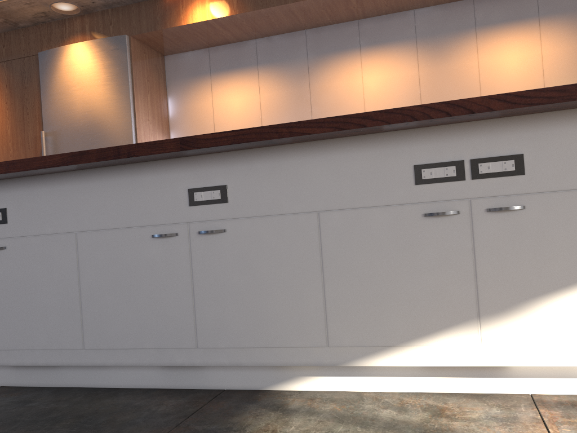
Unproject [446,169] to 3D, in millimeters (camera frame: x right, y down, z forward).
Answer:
(455, -193, 1660)

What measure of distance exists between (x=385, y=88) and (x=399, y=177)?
2.87 m

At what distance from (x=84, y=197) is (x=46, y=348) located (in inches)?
26.0

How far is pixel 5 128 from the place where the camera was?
478 cm

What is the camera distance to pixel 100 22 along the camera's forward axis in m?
4.48

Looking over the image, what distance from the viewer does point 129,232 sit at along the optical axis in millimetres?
1987

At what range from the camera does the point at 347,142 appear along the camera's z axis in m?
1.75

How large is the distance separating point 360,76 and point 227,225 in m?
2.96

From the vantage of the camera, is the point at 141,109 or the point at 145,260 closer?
the point at 145,260

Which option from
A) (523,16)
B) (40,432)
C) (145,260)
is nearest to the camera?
(40,432)

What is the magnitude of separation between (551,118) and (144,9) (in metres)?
3.89

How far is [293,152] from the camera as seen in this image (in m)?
1.80

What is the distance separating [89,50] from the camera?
4.44 metres

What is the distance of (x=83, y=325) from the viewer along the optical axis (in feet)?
6.72

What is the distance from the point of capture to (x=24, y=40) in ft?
15.5

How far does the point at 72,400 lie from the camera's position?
76.9 inches

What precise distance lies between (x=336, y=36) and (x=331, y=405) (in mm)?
3624

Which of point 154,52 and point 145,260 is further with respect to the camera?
point 154,52

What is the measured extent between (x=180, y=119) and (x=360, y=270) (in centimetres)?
367

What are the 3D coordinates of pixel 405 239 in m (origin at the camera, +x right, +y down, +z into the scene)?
(0.33, 0.04, 1.70)

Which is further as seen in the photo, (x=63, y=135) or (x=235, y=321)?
(x=63, y=135)

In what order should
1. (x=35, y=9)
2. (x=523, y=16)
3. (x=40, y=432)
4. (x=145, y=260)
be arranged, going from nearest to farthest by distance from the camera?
1. (x=40, y=432)
2. (x=145, y=260)
3. (x=523, y=16)
4. (x=35, y=9)

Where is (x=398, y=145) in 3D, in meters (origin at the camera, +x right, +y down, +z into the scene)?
(0.30, -0.28, 1.70)
